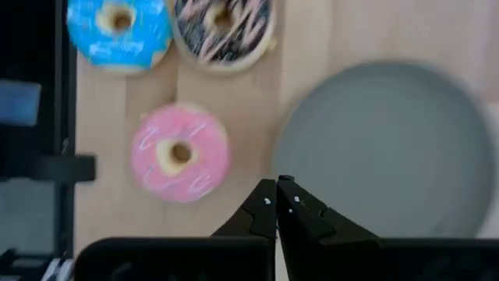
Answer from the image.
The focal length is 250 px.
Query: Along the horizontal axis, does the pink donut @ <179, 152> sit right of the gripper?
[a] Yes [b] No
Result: [b]
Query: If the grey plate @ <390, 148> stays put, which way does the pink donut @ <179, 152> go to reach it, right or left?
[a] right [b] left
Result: [a]
